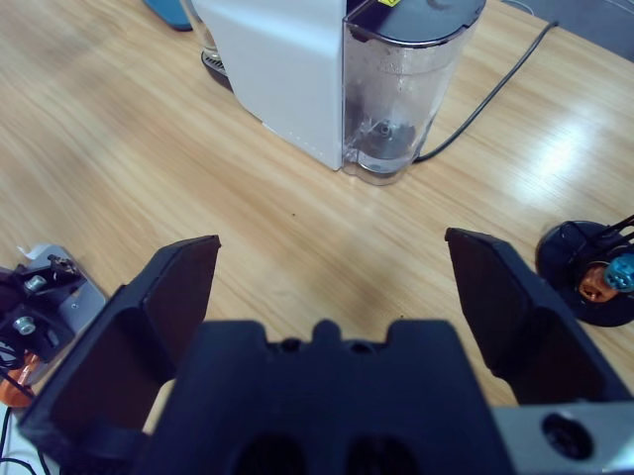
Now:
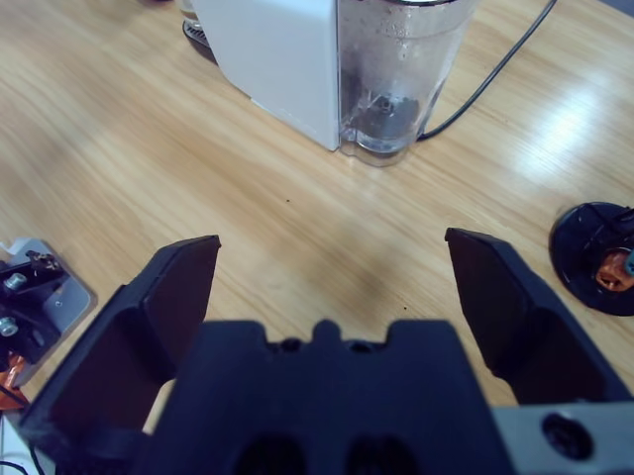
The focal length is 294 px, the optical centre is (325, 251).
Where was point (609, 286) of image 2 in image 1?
[592, 297]
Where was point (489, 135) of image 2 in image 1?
[480, 159]
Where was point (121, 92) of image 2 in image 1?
[141, 113]
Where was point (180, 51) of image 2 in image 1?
[198, 79]
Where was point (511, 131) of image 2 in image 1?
[500, 155]
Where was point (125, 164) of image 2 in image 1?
[143, 178]
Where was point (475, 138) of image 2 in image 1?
[466, 161]
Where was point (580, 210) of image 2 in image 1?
[563, 227]
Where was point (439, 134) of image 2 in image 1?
[433, 157]
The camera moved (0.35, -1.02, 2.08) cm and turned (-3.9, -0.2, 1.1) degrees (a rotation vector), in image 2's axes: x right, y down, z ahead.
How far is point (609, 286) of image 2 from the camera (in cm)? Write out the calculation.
In image 1: (592, 297)
Lens distortion: too large to triangulate
Depth ~ 24.4 cm
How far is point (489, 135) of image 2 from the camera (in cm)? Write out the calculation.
In image 1: (480, 159)
Lens distortion: small
Without the rotation = (480, 159) rotated by (3.9, 0.2, -1.1) degrees = (483, 133)
Parallax in x = 483 - 489 = -6 px, too small to triangulate
Depth ~ 32.2 cm
